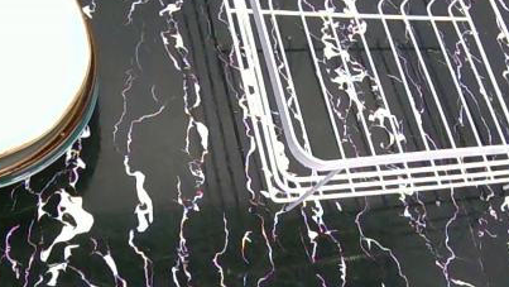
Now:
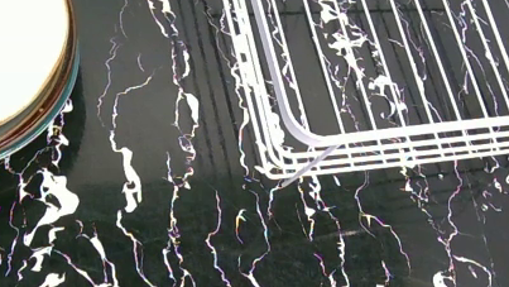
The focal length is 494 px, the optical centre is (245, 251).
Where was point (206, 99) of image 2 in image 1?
[215, 127]
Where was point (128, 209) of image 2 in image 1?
[139, 229]
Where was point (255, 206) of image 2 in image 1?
[261, 229]
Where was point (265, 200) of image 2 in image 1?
[270, 223]
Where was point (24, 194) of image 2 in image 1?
[42, 212]
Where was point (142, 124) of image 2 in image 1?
[154, 150]
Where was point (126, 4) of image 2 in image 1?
[142, 40]
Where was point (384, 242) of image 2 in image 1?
[384, 265]
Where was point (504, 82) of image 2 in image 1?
[498, 116]
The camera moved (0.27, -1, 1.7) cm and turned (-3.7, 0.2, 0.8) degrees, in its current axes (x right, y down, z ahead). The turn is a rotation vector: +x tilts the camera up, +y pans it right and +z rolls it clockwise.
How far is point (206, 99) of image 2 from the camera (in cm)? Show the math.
Match in image 1: (215, 127)
Lens distortion: small
With the camera's turn undone = (215, 127) rotated by (3.7, -0.2, -0.8) degrees = (211, 93)
Shift in y = 93 − 99 = -6 px, too small to triangulate
Estimated depth ≈ 40.6 cm
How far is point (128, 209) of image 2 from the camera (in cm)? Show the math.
Match in image 1: (139, 229)
Lens distortion: small
With the camera's turn undone = (139, 229) rotated by (3.7, -0.2, -0.8) degrees = (136, 198)
Shift in y = 198 − 209 = -11 px
Pixels from centre = 198 − 251 = -53 px
Depth = (focal length × move down − pixels from centre × move ahead) / shift = (494 × (-1) − (-53) × 1.7) / (-11) = (-494 − (-90.1)) / (-11) = -403.9 / (-11) = 36.7 cm
